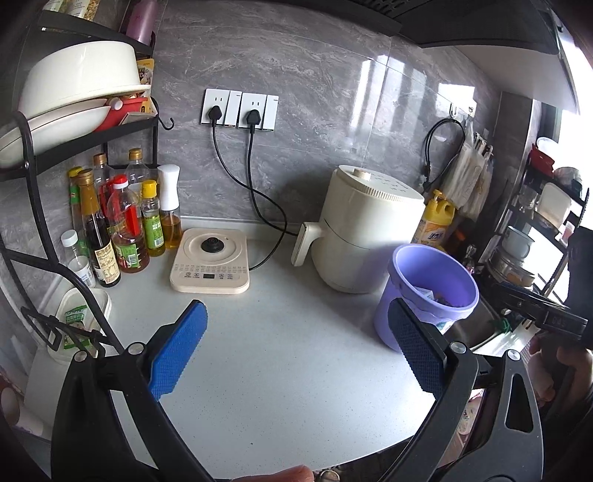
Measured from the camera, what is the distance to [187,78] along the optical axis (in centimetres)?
39.0

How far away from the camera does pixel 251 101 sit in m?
0.45

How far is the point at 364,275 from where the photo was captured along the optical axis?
48.7 centimetres

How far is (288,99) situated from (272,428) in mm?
648

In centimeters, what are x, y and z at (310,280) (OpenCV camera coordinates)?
(3.5, 10.2, 54.4)

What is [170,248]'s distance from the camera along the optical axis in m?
0.53

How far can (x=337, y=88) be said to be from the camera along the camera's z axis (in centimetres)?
47.8

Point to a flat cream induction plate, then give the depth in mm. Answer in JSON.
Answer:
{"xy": [210, 261], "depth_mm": 487}

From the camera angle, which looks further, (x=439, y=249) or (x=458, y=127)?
(x=439, y=249)

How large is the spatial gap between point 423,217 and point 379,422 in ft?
2.09

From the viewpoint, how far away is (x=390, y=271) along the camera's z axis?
1.220ft

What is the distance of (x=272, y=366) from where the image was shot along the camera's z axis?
1.101ft

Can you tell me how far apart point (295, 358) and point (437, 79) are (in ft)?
2.76

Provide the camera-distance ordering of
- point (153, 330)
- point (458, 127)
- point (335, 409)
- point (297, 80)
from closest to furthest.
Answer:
point (335, 409)
point (153, 330)
point (297, 80)
point (458, 127)

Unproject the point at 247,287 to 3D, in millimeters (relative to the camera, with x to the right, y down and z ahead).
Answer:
(-101, 102, 459)

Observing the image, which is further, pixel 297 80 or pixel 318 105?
pixel 318 105

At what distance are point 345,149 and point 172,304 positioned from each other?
55.9 cm

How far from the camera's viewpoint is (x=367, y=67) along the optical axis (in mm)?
453
